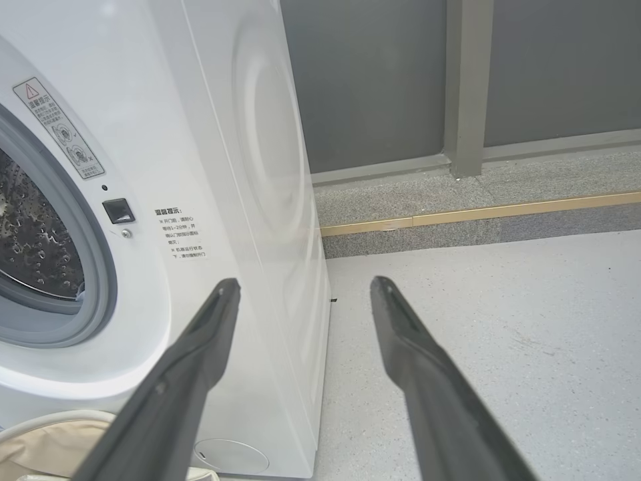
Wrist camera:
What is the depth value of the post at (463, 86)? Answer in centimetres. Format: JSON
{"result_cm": 97.2}

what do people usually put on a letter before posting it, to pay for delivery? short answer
a postage stamp

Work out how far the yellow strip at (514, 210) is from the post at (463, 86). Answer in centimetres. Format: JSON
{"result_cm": 38.8}

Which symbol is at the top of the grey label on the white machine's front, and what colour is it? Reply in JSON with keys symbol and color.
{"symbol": "warning triangle", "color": "red"}

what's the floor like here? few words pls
pale, speckled floor

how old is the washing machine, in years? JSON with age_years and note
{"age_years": null, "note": "can't tell its age from a photo"}

